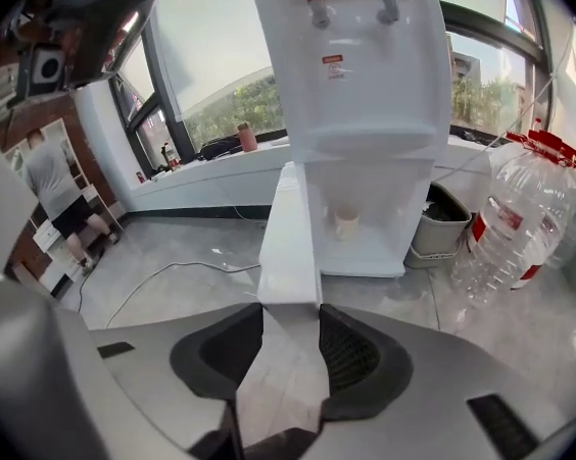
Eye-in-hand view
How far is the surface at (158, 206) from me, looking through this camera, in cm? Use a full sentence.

Seen from the camera, the surface at (158, 206) lies at a depth of 121.1 centimeters.

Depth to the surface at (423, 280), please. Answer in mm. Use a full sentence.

The distance between the lens and the surface at (423, 280) is 397 millimeters.

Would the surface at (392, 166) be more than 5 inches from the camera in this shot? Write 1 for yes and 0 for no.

1

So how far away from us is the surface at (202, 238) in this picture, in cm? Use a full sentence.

The camera sees the surface at (202, 238) at a depth of 85.2 centimeters.

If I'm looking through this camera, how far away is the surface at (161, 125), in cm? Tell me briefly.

The surface at (161, 125) sits 97.2 centimeters from the camera.

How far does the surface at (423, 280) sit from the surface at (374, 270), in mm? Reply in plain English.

Straight-line distance, the surface at (374, 270) to the surface at (423, 280): 184 millimeters.

